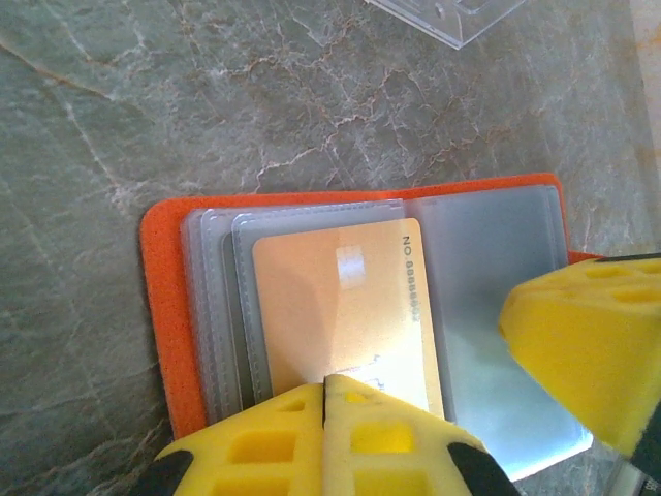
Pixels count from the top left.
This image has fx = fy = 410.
Along the camera's viewing axis, the orange-red folding card holder near (x=160, y=310) is 8.1 cm out.
The camera sees the slick gold rectangular card near (x=331, y=300) at a depth of 9.8 cm.
The orange-red folding card holder near (x=160, y=310) and the slick gold rectangular card near (x=331, y=300) are 3.8 cm apart.
Relative to the camera, the point at (x=194, y=327) sits at a depth of 8.3 cm.
Of the point at (x=452, y=306) and the point at (x=144, y=216), the more remote from the camera is the point at (x=452, y=306).
Of the point at (x=426, y=219) and the point at (x=614, y=192), the more remote from the camera is the point at (x=614, y=192).
The z-distance from the camera to the point at (x=632, y=372) is 8.6 cm.
